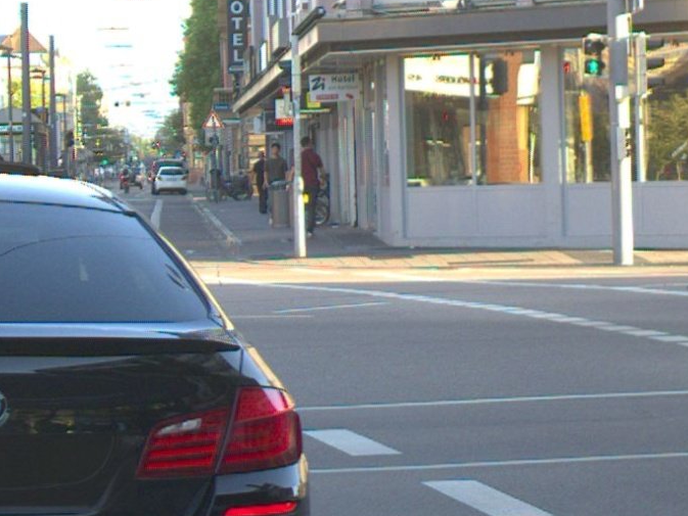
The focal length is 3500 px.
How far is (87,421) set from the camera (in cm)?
771

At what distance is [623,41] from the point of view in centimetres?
4950

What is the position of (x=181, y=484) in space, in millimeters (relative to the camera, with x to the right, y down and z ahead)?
(-358, 496, 7718)

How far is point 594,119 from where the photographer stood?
5462 centimetres

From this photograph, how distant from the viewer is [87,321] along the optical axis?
7.69m

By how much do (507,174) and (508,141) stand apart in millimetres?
521

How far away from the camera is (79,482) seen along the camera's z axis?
765 cm

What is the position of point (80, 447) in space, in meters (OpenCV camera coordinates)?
(-0.58, 0.41, 7.67)

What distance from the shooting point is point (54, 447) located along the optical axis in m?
7.63

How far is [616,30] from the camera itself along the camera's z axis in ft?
174

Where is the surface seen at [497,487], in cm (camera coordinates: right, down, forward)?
(68, 101, 1554)

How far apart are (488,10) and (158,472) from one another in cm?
4702

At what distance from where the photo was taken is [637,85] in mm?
49556

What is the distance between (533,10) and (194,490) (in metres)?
46.5

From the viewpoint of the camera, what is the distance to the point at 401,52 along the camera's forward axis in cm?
6058
